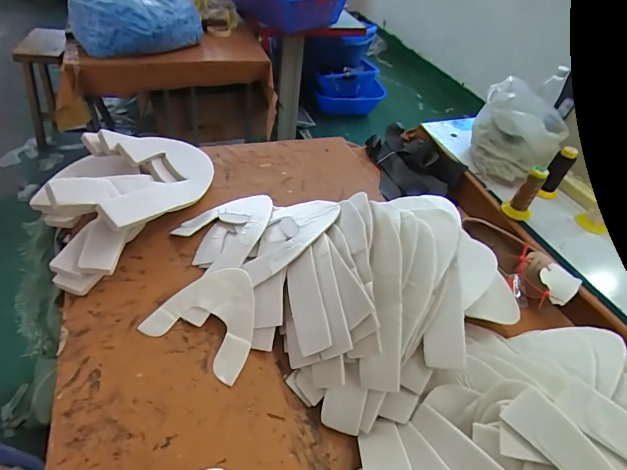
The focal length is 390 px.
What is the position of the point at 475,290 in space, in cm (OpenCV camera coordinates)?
(25.8, 8.9, 61.8)

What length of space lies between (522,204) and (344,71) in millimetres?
1485

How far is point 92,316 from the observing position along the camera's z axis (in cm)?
64.4

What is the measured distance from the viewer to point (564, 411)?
43.4 centimetres

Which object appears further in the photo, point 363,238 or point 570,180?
point 570,180

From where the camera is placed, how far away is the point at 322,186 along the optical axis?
944 mm

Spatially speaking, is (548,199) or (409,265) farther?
(548,199)

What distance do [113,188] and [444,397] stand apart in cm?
64.4

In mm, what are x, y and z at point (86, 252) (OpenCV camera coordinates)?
(-388, 30, 665)

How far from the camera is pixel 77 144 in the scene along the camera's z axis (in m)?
1.803

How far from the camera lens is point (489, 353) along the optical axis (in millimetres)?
597

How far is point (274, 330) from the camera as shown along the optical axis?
2.081 ft

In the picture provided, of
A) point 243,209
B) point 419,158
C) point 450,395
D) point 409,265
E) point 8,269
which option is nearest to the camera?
point 450,395

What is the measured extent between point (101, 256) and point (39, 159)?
1.538m

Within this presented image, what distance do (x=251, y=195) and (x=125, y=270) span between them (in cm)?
30.3

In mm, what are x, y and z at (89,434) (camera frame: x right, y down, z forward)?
(-302, 270, 525)

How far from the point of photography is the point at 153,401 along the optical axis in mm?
566

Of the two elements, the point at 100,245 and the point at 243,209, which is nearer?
the point at 100,245

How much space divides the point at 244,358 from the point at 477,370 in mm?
349

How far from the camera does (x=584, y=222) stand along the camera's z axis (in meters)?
0.851

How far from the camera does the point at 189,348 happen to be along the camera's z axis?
24.75 inches

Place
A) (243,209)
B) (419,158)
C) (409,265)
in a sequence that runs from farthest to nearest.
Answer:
1. (419,158)
2. (243,209)
3. (409,265)

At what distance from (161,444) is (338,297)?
0.317 metres
